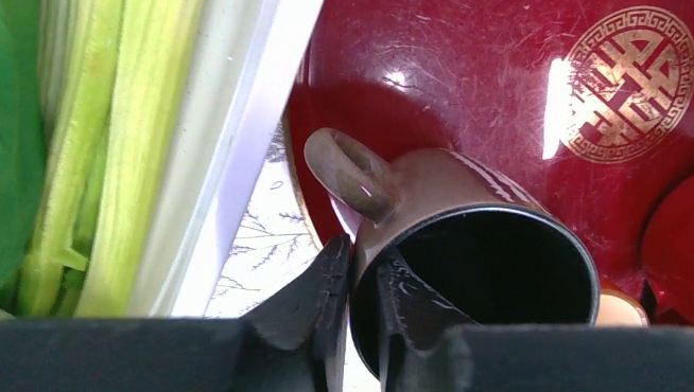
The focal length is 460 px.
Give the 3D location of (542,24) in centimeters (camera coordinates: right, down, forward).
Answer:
(8.0, -7.0, 18.1)

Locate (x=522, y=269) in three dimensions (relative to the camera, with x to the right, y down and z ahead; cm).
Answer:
(6.1, 2.5, 15.6)

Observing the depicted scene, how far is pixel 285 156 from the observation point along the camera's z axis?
0.634 feet

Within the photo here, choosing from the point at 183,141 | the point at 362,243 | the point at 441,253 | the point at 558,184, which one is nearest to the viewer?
the point at 362,243

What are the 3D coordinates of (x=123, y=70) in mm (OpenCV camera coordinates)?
(-70, -40, 145)

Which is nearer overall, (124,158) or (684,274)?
(124,158)

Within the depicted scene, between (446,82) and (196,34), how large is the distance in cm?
9.9

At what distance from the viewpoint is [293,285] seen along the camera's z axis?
0.321 ft

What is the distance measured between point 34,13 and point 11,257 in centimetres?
7.0

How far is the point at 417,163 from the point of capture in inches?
6.77

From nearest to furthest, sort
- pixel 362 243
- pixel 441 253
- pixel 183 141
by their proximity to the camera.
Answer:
pixel 362 243
pixel 183 141
pixel 441 253

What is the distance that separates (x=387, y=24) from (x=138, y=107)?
0.312ft

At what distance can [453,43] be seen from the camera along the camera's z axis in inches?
7.11

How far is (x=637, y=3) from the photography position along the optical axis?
0.182m

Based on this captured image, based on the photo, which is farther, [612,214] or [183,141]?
[612,214]

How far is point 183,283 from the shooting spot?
0.119 metres

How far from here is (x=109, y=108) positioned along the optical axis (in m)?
0.152

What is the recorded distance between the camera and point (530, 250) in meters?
0.150

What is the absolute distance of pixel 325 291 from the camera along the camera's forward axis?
0.094 m

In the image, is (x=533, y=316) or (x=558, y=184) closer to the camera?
(x=533, y=316)

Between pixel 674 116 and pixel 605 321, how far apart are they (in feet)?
0.348

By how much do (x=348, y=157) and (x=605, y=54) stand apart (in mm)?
129

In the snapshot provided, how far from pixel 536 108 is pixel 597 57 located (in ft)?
0.109
